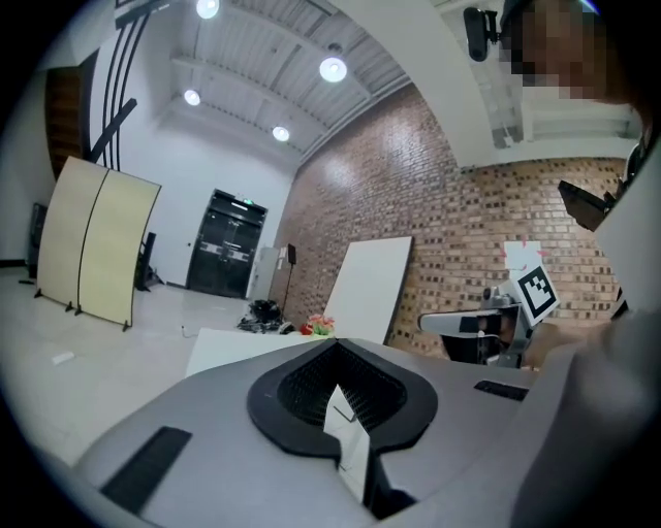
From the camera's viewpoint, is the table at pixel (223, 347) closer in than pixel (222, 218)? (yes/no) Yes.
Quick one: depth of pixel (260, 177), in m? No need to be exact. 4.94 metres.
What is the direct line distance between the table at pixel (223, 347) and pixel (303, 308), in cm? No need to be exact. 229 centimetres.
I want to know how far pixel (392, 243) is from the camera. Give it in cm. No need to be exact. 162 centimetres.
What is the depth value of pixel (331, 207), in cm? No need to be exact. 293 centimetres.
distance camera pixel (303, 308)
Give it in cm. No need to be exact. 282 centimetres.
